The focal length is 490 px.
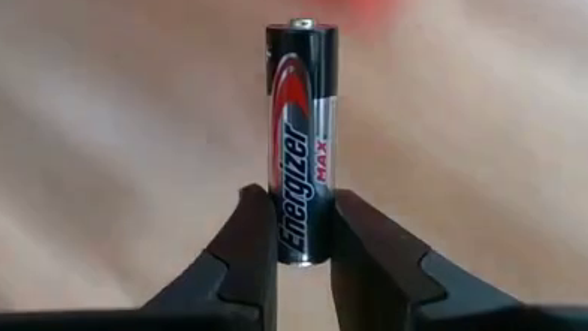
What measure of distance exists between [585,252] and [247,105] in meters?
0.141

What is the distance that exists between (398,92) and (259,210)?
0.125 meters

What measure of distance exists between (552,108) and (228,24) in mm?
136

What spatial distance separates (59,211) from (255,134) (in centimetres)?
9.1

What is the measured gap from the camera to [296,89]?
0.301ft

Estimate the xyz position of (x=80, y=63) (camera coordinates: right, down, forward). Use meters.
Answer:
(-0.097, -0.046, 0.211)

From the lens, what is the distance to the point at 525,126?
7.67 inches

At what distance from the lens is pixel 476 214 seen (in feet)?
0.633

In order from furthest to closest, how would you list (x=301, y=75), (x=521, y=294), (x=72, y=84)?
(x=72, y=84)
(x=521, y=294)
(x=301, y=75)

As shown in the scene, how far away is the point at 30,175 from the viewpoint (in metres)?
0.208

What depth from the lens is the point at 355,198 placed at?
100mm

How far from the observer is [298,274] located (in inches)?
7.70

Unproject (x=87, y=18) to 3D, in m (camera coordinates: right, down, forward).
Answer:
(-0.095, -0.067, 0.213)

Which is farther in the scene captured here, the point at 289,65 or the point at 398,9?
the point at 398,9

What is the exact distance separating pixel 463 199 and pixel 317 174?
117 millimetres

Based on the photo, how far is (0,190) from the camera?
0.208 meters

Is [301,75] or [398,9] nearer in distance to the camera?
[301,75]

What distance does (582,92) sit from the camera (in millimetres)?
194

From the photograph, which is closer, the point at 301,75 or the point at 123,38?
the point at 301,75

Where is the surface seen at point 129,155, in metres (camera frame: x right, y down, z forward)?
(-0.071, -0.005, 0.205)

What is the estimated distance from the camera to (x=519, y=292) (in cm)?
19.0

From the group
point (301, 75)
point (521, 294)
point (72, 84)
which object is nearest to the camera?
point (301, 75)

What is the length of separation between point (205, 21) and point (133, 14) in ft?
0.112
